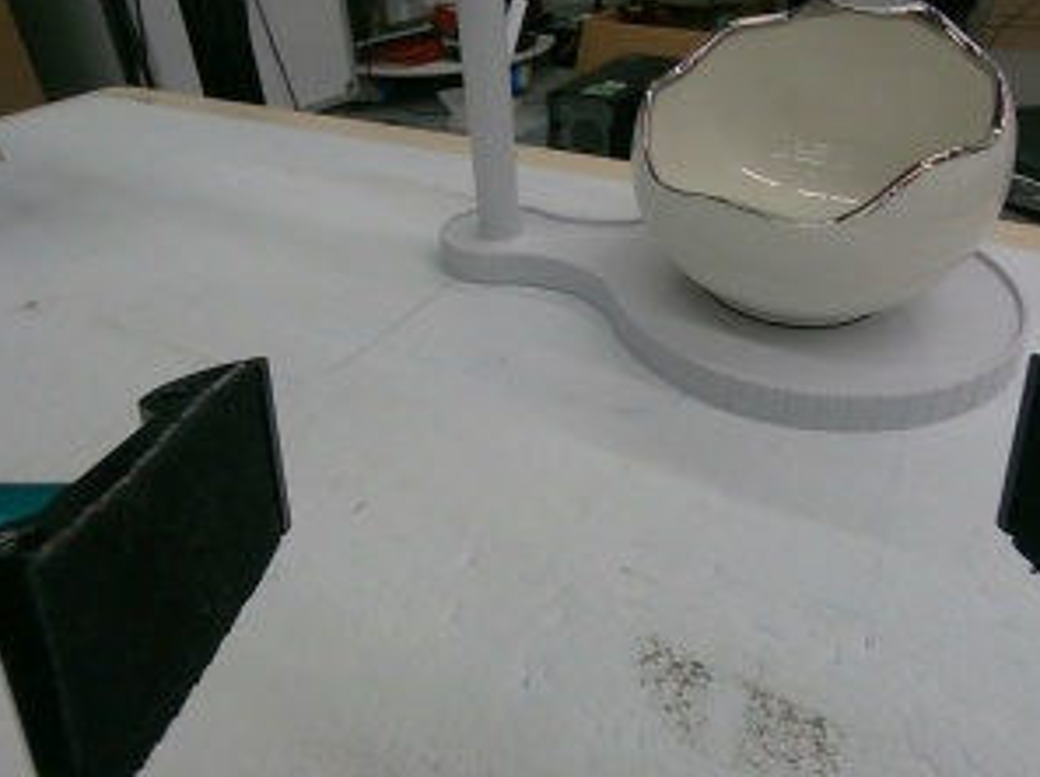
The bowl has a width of 12 centimetres.
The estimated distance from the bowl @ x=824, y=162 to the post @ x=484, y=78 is 14 centimetres.
